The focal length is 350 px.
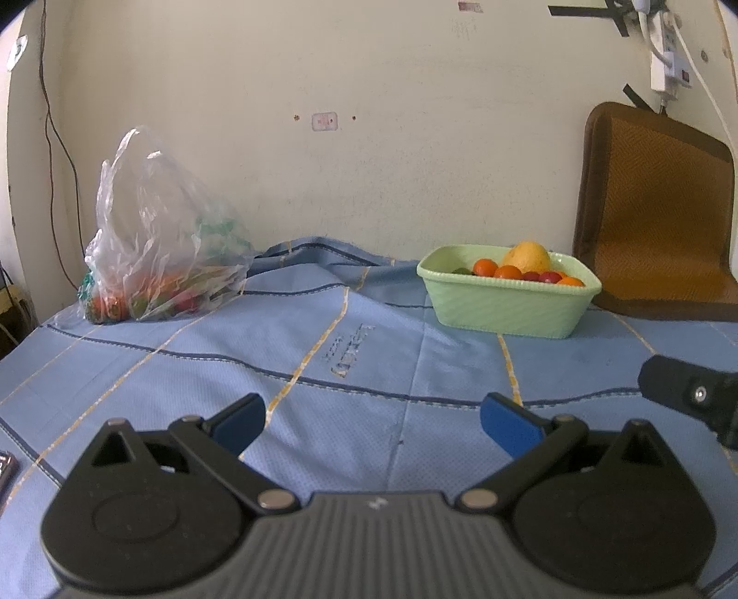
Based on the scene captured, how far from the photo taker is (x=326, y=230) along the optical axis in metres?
0.471

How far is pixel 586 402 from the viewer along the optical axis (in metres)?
0.200

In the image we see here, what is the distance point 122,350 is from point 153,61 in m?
0.469

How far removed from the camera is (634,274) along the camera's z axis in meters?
0.398

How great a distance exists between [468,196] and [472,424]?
0.333m

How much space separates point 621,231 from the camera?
1.306ft

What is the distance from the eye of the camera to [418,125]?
39.5cm

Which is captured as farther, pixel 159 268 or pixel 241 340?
pixel 159 268

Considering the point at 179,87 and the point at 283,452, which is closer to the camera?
the point at 283,452

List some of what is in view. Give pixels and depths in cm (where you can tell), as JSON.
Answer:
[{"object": "clear plastic bag", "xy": [159, 258]}, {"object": "yellow mango", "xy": [527, 256], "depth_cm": 35.2}, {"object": "pale green tub", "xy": [503, 308], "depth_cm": 28.4}, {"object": "blue cloth", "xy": [369, 360], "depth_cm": 26.9}]

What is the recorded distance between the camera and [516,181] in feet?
1.354

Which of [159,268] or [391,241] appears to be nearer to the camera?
[159,268]

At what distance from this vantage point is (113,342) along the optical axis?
298mm

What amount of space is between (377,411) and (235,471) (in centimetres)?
14.9

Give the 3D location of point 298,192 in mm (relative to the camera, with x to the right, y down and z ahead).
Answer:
(-110, -174, 449)

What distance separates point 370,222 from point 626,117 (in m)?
0.407

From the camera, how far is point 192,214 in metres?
0.373

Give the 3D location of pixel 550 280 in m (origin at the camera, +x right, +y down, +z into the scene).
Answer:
(0.162, -0.034, 0.294)
